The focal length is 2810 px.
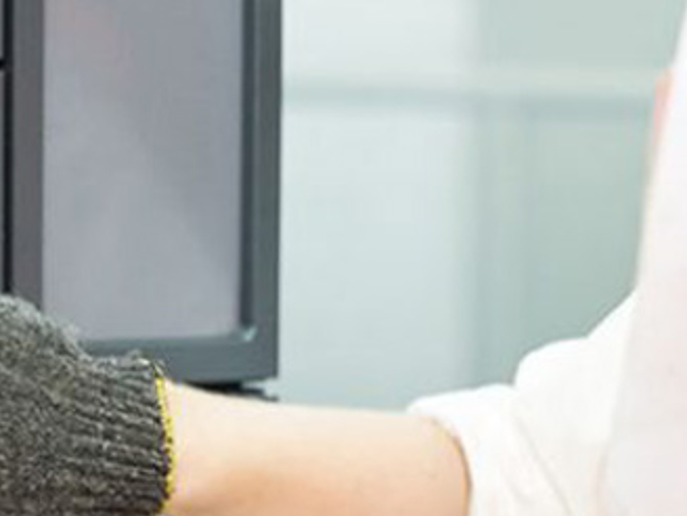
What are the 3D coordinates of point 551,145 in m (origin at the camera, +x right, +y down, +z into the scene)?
(0.31, -0.17, 4.23)

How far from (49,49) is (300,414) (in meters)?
0.20

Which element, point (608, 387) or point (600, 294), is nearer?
point (608, 387)

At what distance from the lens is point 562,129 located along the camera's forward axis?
422 cm

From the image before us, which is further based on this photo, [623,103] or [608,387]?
[623,103]

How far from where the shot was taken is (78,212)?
1.25 metres

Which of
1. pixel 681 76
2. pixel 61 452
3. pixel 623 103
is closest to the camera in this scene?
pixel 681 76

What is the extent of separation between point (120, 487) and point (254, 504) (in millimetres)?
79

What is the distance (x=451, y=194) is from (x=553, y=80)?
0.75 ft

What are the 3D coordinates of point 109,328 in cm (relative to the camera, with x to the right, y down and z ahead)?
(-10, 3, 126)

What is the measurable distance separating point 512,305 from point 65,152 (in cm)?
304

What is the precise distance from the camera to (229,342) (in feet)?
4.21

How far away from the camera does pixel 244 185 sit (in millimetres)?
1269

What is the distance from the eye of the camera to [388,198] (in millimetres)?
4127

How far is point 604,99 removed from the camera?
424 cm

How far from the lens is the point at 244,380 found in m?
1.30

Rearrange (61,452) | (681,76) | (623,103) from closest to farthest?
(681,76) < (61,452) < (623,103)

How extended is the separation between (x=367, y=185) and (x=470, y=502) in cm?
278

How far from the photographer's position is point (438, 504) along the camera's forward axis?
1.32 m

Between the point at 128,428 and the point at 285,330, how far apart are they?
2852 millimetres

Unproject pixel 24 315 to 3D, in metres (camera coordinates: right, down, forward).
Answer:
(-0.13, 0.02, 1.18)

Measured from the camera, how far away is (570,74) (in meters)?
4.20
